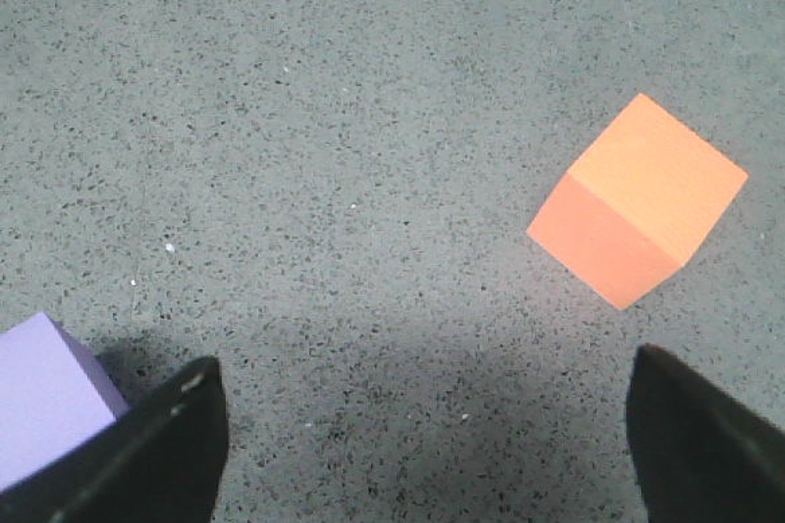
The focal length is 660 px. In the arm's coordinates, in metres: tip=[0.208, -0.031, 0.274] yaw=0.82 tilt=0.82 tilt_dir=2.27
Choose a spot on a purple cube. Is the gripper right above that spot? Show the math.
Purple cube: at (47, 399)
Going straight down, the gripper lands at: (387, 485)
Offset right in the picture ~ -0.109 m
Offset up in the picture ~ 0.020 m
Picture right, in the arm's axes = (cos(yaw), sin(yaw)) = (cos(0.82), sin(0.82)) = (0.682, 0.731)
Picture up, in the arm's axes = (-sin(yaw), cos(yaw)) = (-0.731, 0.682)
Move = offset right * picture right + offset up * picture up = -0.109 * (0.682, 0.731) + 0.020 * (-0.731, 0.682) = (-0.089, -0.066) m
Target = tip + move = (0.208, -0.031) + (-0.089, -0.066) = (0.119, -0.097) m
Length of the move = sqrt((-0.089)**2 + (-0.066)**2) = 0.111 m
Lined up (within 0.02 m)? 0.111 >= 0.02, so no
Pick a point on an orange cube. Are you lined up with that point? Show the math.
Orange cube: at (639, 199)
Going straight down, the gripper lands at: (387, 485)
Offset right in the picture ~ 0.099 m
Offset up in the picture ~ 0.105 m
Picture right, in the arm's axes = (cos(yaw), sin(yaw)) = (cos(0.82), sin(0.82)) = (0.682, 0.731)
Picture up, in the arm's axes = (-sin(yaw), cos(yaw)) = (-0.731, 0.682)
Move = offset right * picture right + offset up * picture up = 0.099 * (0.682, 0.731) + 0.105 * (-0.731, 0.682) = (-0.009, 0.144) m
Target = tip + move = (0.208, -0.031) + (-0.009, 0.144) = (0.199, 0.113) m
Length of the move = sqrt((-0.009)**2 + 0.144**2) = 0.144 m
Lined up (within 0.02 m)? 0.144 >= 0.02, so no
